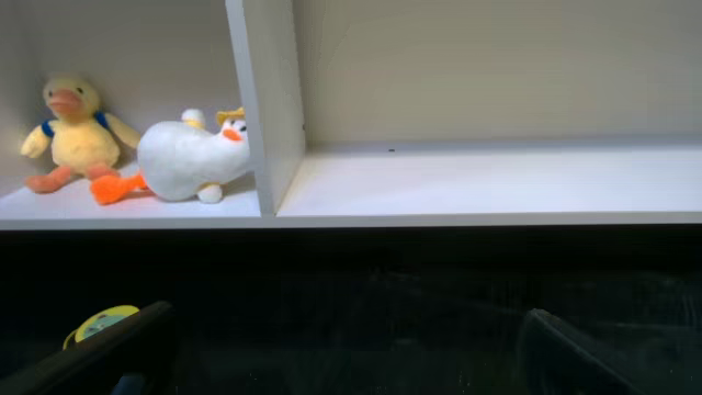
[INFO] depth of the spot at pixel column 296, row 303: 0.34 m
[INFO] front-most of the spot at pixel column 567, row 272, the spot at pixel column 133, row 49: the spot at pixel column 567, row 272
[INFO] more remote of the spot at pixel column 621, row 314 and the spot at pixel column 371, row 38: the spot at pixel column 371, row 38
